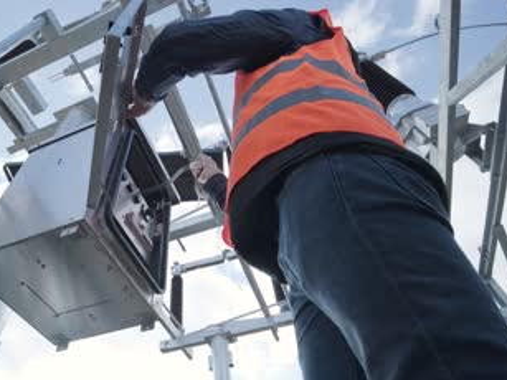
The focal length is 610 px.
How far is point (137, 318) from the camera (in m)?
2.751
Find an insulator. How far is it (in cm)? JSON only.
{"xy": [382, 83], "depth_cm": 394.8}
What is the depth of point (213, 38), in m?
1.923
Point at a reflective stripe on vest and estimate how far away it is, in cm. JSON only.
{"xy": [301, 104], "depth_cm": 164.6}
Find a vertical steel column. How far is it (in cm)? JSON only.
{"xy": [502, 149], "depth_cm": 359.8}
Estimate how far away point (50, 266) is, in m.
2.459
